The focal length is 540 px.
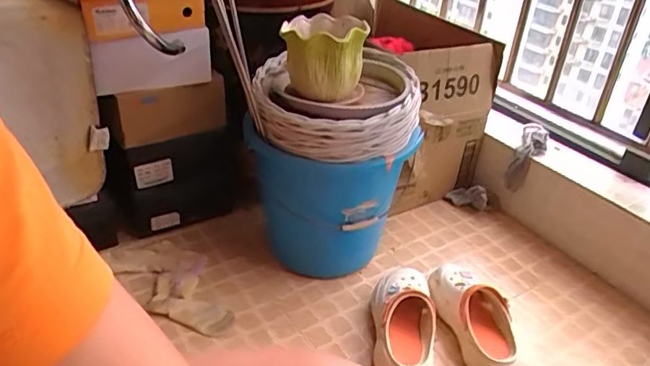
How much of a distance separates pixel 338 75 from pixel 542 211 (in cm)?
66.1

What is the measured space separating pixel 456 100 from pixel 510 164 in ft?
0.72

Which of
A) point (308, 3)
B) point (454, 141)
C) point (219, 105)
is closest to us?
point (308, 3)

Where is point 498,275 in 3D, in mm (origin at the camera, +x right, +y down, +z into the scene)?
(403, 215, 1243)

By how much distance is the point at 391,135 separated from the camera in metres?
0.99

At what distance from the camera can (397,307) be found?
1.06 m

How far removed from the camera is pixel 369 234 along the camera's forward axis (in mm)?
1110

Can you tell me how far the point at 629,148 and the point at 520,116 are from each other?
0.973ft

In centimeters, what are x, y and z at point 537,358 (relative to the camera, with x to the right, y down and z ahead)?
(41.2, 33.9, 103.9)

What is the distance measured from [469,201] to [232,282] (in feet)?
2.13

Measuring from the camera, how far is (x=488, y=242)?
1.33 metres

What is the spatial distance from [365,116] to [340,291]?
42.0 cm

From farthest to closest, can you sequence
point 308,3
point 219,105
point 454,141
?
point 454,141 > point 219,105 > point 308,3

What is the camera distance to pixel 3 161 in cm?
21.6

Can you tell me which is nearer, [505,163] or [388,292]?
[388,292]

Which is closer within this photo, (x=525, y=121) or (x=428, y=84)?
(x=428, y=84)

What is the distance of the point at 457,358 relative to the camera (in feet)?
3.39

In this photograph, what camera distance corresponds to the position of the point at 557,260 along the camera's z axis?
1279mm

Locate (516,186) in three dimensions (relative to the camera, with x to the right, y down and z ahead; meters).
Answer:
(0.475, 0.008, 1.332)

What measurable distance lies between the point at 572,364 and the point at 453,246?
0.38 m

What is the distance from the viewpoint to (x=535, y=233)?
1.32m

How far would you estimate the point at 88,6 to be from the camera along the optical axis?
91.9 centimetres

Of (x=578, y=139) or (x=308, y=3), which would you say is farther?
(x=578, y=139)
